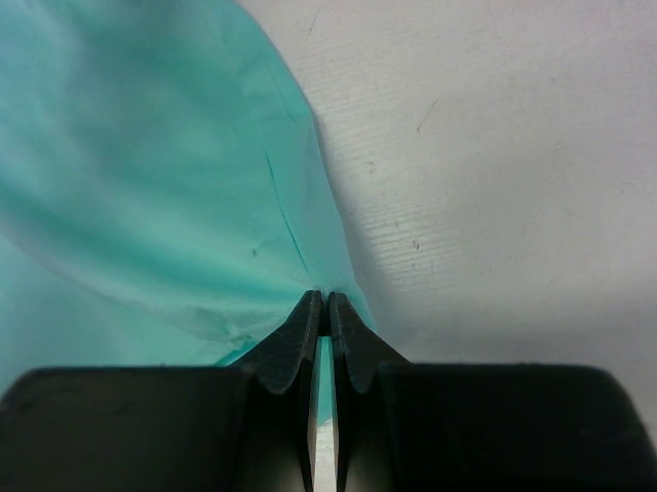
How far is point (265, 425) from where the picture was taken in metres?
0.048

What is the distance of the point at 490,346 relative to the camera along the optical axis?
0.690 ft

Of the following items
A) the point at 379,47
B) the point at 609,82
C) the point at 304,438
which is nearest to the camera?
the point at 304,438

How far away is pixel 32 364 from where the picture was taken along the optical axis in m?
0.261

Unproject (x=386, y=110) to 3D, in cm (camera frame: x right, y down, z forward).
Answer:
(3.6, -8.0, 24.0)

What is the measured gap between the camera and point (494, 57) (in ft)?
0.744

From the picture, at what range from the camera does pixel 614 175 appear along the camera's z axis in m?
0.204

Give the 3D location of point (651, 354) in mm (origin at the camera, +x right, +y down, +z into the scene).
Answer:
(156, 53, 192)

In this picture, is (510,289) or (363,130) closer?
(510,289)

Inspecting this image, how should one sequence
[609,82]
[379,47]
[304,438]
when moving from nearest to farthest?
[304,438] → [609,82] → [379,47]

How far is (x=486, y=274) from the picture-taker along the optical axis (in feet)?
0.705

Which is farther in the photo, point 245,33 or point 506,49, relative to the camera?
point 245,33

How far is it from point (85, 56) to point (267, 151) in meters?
0.151

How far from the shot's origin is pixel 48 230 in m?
0.262

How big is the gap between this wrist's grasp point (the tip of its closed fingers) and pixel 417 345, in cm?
9.5

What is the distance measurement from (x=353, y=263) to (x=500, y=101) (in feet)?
0.400

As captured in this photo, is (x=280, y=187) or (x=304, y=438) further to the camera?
(x=280, y=187)

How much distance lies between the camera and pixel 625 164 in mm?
204

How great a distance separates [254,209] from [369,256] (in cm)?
7.4

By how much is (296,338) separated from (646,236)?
0.196 m

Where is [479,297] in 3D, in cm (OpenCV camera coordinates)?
(8.2, 2.8, 21.4)

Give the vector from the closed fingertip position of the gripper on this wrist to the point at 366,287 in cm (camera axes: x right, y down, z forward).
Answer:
(2.6, 0.6, 8.1)

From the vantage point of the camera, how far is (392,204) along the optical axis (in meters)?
0.232

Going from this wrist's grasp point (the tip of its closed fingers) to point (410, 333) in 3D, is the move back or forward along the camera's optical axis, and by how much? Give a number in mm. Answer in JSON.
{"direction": "forward", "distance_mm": 72}

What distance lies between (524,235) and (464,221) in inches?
1.22

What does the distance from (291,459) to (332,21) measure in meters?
0.261

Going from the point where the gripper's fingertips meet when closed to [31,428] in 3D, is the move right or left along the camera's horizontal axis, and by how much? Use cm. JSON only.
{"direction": "left", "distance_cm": 2.0}
